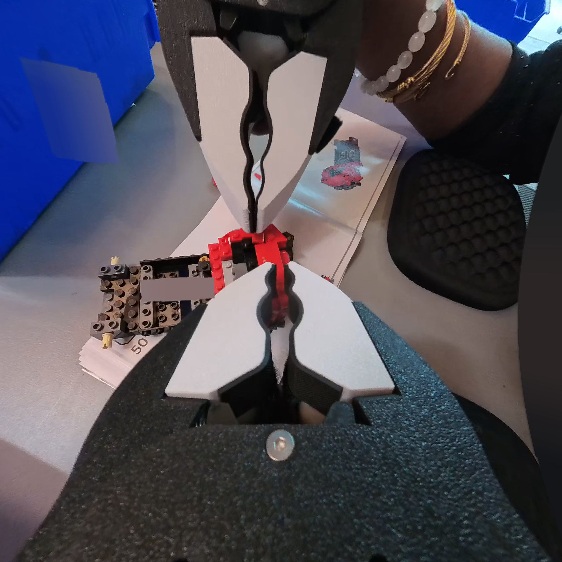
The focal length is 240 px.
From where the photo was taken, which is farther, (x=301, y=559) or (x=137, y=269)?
(x=137, y=269)

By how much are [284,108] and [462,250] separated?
0.187 m

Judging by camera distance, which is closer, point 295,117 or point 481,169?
point 295,117

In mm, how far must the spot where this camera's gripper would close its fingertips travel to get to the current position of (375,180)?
181

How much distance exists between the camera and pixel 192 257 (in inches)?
6.89

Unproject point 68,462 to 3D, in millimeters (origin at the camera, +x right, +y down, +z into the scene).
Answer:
(-114, 97, 126)

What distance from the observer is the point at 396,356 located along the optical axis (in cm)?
7.3

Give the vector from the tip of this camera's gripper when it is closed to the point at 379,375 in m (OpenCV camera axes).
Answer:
(0.029, 0.036, -0.076)

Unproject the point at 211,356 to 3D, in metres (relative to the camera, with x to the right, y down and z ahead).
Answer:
(-0.022, 0.024, 0.074)

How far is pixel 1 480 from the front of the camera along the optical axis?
12.0 cm

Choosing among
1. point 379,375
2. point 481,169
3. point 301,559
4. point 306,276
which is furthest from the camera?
point 481,169

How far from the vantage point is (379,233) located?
22.5 cm

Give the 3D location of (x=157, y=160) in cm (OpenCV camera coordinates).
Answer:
(-11.9, -11.7, 22.8)

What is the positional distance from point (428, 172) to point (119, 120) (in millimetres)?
324

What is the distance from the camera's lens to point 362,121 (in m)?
0.302

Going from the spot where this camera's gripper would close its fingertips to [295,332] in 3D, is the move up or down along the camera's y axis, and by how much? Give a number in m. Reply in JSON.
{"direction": "down", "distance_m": 0.027}

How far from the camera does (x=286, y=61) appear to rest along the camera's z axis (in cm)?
11.1

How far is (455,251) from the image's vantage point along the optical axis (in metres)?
0.203

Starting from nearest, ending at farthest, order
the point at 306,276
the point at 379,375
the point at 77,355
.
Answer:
the point at 379,375
the point at 306,276
the point at 77,355

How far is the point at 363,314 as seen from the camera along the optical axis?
0.089m

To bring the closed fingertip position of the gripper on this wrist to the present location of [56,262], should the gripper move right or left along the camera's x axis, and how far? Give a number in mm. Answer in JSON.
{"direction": "left", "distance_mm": 163}

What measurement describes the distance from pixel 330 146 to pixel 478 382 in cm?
26.5

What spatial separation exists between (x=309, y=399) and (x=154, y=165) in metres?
0.248

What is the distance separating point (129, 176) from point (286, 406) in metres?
0.234

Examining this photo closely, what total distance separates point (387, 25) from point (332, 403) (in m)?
0.246

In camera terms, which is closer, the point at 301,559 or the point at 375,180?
the point at 301,559

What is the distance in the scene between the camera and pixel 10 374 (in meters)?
0.139
